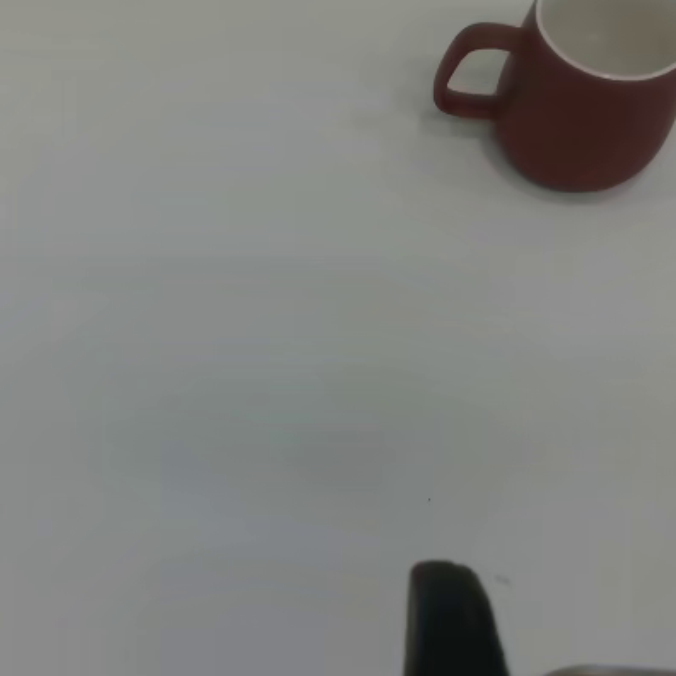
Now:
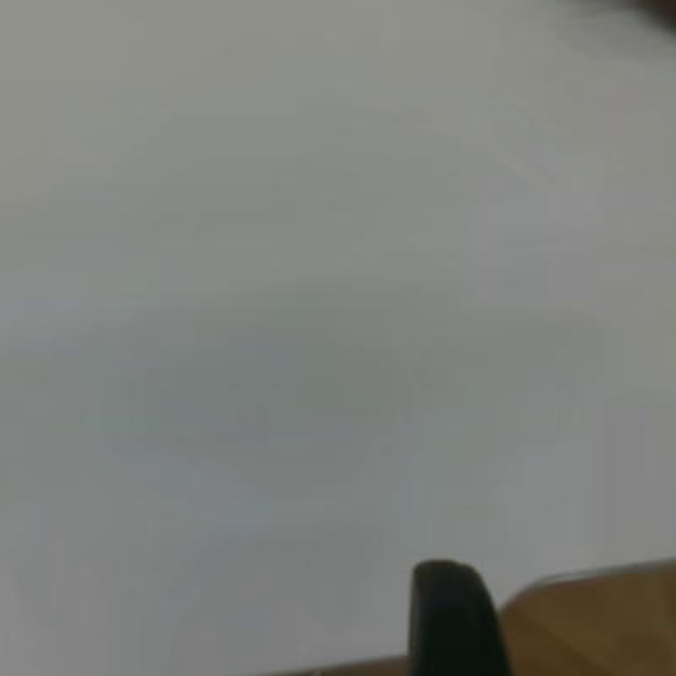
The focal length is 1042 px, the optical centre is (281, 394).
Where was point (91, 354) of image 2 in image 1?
[179, 345]
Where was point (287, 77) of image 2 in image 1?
[426, 128]
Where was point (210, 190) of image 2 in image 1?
[329, 216]
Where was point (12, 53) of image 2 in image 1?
[169, 53]
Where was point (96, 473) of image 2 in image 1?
[158, 460]
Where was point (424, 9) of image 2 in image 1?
hidden
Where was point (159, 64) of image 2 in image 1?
[306, 90]
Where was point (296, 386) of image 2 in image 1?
[372, 420]
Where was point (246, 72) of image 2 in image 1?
[388, 115]
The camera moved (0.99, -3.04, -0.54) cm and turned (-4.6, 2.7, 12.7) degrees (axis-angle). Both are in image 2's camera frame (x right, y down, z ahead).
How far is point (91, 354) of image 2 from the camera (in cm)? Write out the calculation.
Match in image 1: (179, 345)
Lens distortion: small
Corrected for the turn = (179, 345) rotated by (4.6, -2.7, -12.7) degrees = (111, 290)
Shift in y = 290 − 354 = -64 px
Pixels from centre = 290 − 394 = -104 px
Depth = (focal length × move down − pixels from centre × move ahead) ÷ shift = (1042 × (-3.04) − (-104) × (-0.54)) ÷ (-64) = (-3167.68 − 56.16) ÷ (-64) = -3223.84 ÷ (-64) = 50.4 cm
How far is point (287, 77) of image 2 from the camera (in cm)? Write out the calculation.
Match in image 1: (426, 128)
Lens distortion: small
Corrected for the turn = (426, 128) rotated by (4.6, -2.7, -12.7) degrees = (307, 18)
Shift in y = 18 − 77 = -59 px
Pixels from centre = 18 − 394 = -376 px
Depth = (focal length × move down − pixels from centre × move ahead) ÷ shift = (1042 × (-3.04) − (-376) × (-0.54)) ÷ (-59) = (-3167.68 − 203.04) ÷ (-59) = -3370.72 ÷ (-59) = 57.1 cm
